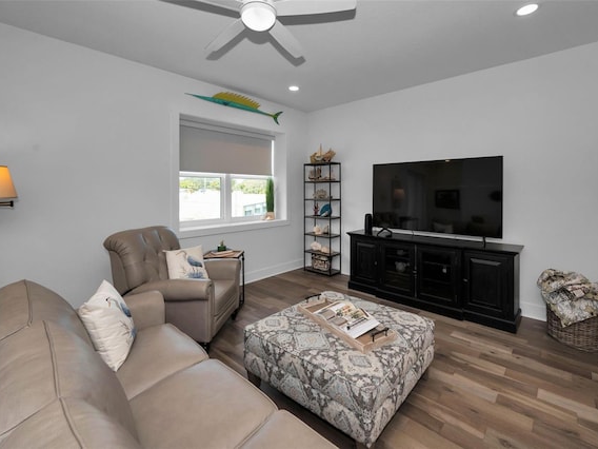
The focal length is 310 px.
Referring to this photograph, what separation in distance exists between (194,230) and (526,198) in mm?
3702

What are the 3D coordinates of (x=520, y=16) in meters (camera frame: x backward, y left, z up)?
(-2.28, -1.70, 1.60)

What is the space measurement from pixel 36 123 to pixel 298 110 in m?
3.32

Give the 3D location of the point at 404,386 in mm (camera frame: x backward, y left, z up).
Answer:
(-1718, -605, -920)

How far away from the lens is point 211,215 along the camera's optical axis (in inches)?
167

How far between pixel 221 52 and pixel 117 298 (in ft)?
7.87

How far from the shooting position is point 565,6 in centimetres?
216

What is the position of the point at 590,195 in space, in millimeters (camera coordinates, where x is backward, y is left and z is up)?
(-2707, -2679, 266)

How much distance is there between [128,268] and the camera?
8.28ft

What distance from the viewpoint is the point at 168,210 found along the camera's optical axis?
11.7ft

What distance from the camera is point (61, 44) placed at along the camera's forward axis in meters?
2.79

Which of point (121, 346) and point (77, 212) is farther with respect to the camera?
point (77, 212)

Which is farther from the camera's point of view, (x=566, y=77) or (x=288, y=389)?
(x=566, y=77)

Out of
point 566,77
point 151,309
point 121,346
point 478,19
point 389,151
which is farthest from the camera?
point 389,151

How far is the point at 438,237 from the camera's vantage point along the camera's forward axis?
356 cm

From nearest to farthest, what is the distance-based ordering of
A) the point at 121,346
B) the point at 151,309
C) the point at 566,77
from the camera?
1. the point at 121,346
2. the point at 151,309
3. the point at 566,77

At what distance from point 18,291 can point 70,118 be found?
2147 millimetres

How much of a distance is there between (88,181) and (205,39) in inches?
67.6

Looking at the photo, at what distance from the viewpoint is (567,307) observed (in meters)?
2.48

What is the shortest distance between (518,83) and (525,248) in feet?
5.53

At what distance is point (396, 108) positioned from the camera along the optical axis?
4006 mm

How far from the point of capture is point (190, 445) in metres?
1.05

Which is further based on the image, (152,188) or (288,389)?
(152,188)
